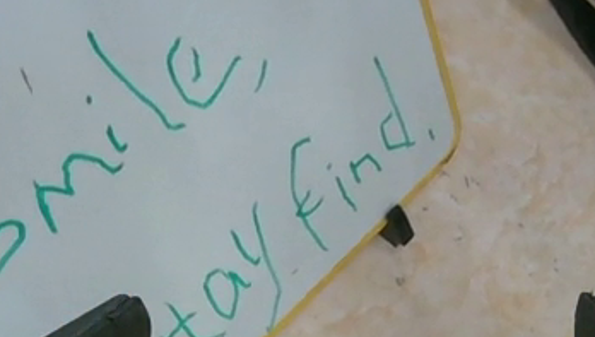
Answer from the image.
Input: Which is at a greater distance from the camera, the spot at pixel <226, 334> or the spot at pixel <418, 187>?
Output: the spot at pixel <418, 187>
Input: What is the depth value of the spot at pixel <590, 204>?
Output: about 22.8 in
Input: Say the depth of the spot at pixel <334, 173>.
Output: about 18.7 in
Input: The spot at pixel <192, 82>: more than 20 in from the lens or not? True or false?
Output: false
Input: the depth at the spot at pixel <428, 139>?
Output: about 20.8 in
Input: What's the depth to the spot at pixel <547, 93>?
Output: about 24.9 in
